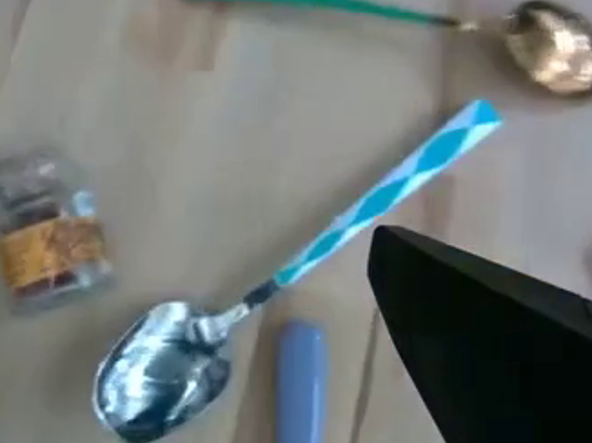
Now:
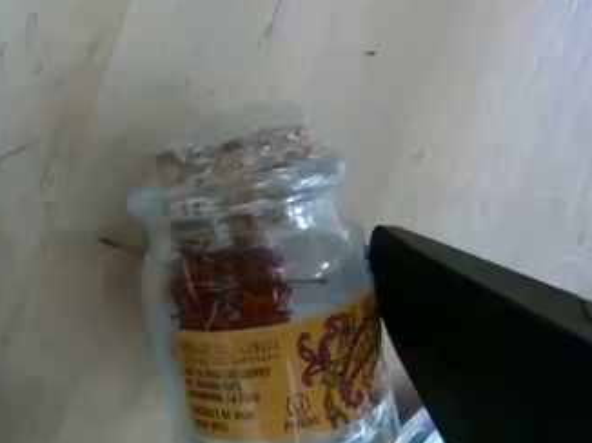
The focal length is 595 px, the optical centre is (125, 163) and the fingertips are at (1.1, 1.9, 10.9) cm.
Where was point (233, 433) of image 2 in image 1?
[19, 281]
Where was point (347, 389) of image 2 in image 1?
[70, 255]
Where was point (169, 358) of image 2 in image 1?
out of view
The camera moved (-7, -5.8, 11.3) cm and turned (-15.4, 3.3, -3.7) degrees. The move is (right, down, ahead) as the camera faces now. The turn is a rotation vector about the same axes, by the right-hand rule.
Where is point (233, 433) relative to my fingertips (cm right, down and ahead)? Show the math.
Match in image 1: (19, 281)
Lens distortion: small
With the camera's turn undone = (19, 281) rotated by (15.4, -3.3, 3.7) degrees = (-17, 112)
Parallax in y = 112 - 433 = -321 px
Pixels from centre = 112 - 163 = -51 px
Depth = (focal length · move down - pixels from centre · move ahead) / parallax = (595 · (-5.8) - (-51) · 11.3) / (-321) = (-3451 - (-576.3)) / (-321) = -2874.7 / (-321) = 9.0 cm
Right of the camera = (x - centre x) · depth / focal length = (233 - 125) · 9.0 / 595 = 1.6 cm
Down from the camera = (y - centre y) · depth / focal length = (433 - 163) · 9.0 / 595 = 4.1 cm
Offset = (right, down, depth) - fingertips = (1.6, 4.1, 9.0) - (1.1, 1.9, 10.9) = (0.5, 2.2, -1.9) cm
Between the fingers? maybe
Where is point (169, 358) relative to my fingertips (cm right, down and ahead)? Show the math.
Match in image 1: out of view, so can't triangulate
Depth ≈ 9.7 cm
Right of the camera = (x - centre x) · depth / focal length = (169 - 125) · 9.7 / 595 = 0.7 cm
Down from the camera = (y - centre y) · depth / focal length = (358 - 163) · 9.7 / 595 = 3.2 cm
Offset = (right, down, depth) - fingertips = (0.7, 3.2, 9.7) - (1.1, 1.9, 10.9) = (-0.4, 1.3, -1.2) cm
Between the fingers? yes
